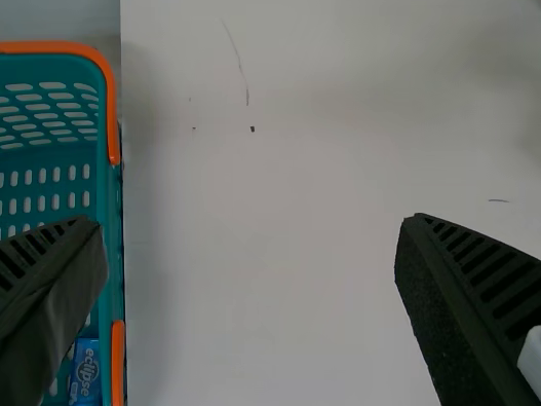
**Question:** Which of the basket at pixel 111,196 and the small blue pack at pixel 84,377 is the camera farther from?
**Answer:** The small blue pack, I'd say.

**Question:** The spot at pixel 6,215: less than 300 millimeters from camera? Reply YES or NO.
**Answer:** NO

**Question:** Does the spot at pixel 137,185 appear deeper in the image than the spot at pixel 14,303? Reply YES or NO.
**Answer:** YES

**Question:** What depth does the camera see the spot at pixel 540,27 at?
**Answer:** Maybe 438 millimeters.

